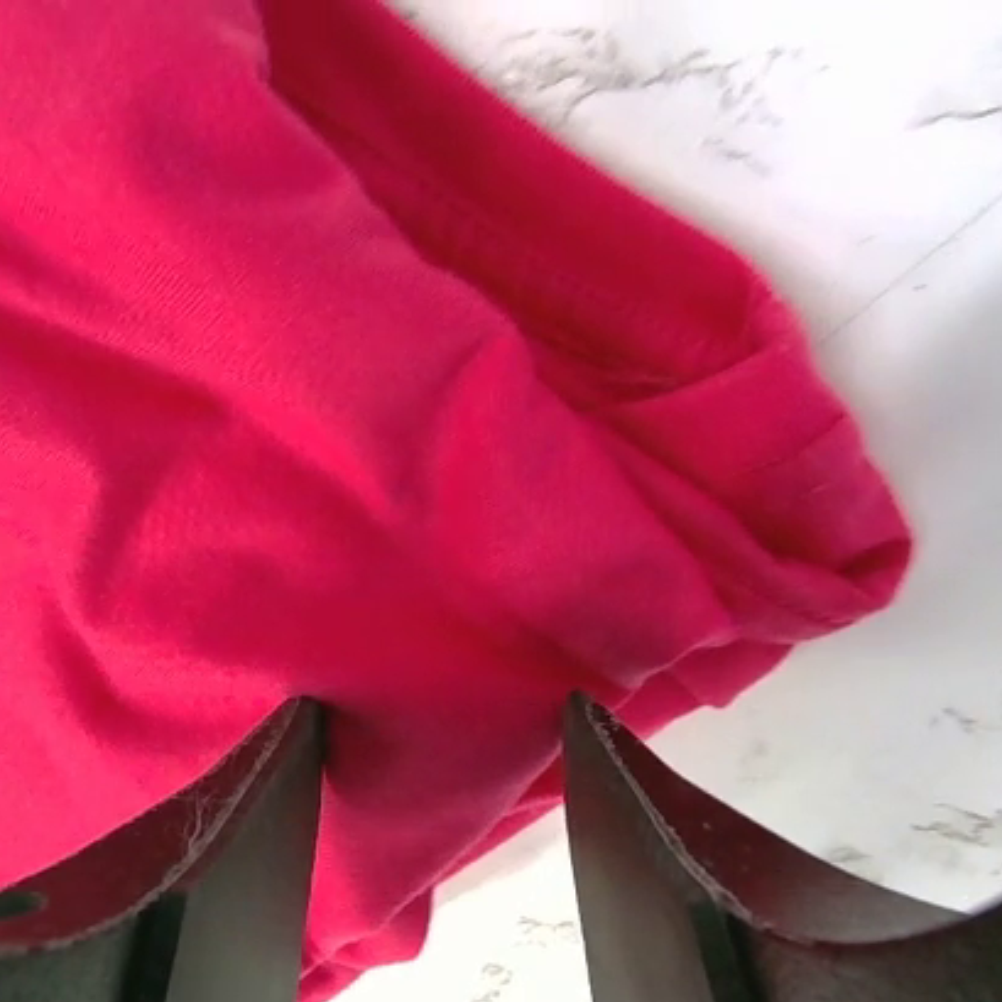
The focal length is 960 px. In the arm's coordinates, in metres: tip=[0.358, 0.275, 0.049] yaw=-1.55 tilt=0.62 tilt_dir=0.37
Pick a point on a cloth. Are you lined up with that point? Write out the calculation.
Cloth: at (160, 368)
Going straight down, the gripper lands at: (441, 723)
Gap right in the image ≈ -0.039 m
Gap up in the image ≈ 0.055 m
Image right, in the arm's axes = (cos(yaw), sin(yaw)) = (cos(-1.55), sin(-1.55)) = (0.021, -1.000)
Image up, in the arm's axes = (-sin(yaw), cos(yaw)) = (1.000, 0.021)
Move = gap right × image right + gap up × image up = -0.039 × (0.021, -1.000) + 0.055 × (1.000, 0.021) = (0.054, 0.040) m
Goal = tip + move = (0.358, 0.275) + (0.054, 0.040) = (0.412, 0.315) m
Distance to move = √(0.054² + 0.040²) = 0.067 m
Lined up (within 0.02 m)? 0.067 ≥ 0.02, so no
